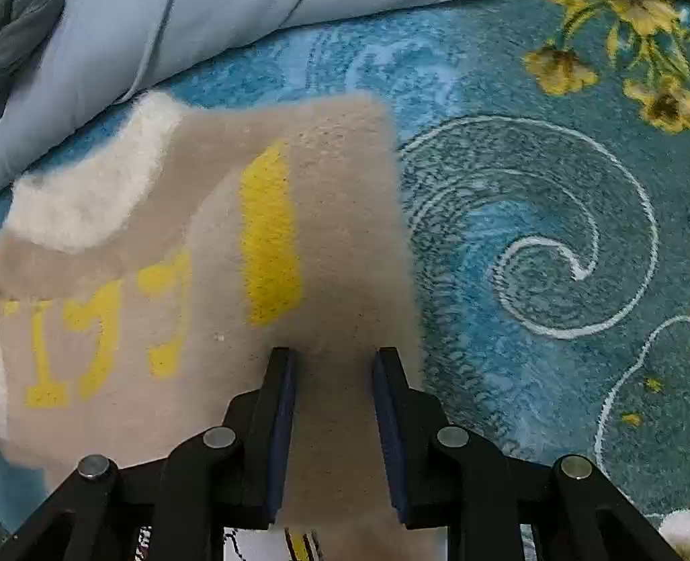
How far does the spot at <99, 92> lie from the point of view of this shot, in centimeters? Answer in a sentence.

From the lens, the spot at <99, 92> is about 17.8 centimeters away.

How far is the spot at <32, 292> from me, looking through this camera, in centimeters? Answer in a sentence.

From the viewpoint of this photo, the spot at <32, 292> is 20.5 centimeters away.

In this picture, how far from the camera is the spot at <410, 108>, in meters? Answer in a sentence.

The estimated depth of the spot at <410, 108> from the camera is 0.158 meters.

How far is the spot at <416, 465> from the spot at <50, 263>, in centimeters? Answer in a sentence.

The estimated distance from the spot at <50, 263> to the spot at <416, 465> is 23.1 centimeters.

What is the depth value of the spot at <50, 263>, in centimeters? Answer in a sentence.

The distance from the camera to the spot at <50, 263> is 20.0 centimeters.

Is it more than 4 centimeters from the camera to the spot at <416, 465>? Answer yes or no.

yes

